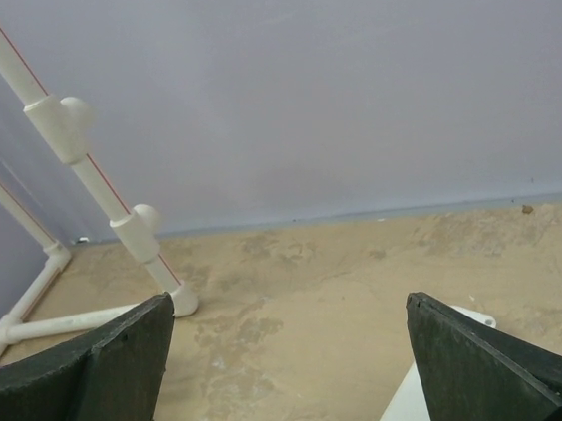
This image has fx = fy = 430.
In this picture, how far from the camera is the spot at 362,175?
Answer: Roughly 61.9cm
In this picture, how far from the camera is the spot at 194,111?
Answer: Roughly 64.4cm
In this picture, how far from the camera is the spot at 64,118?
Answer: Roughly 44.2cm
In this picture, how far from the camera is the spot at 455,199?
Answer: Roughly 58.9cm
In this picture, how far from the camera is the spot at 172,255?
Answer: Roughly 74.6cm
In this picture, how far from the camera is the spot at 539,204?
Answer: Roughly 51.1cm
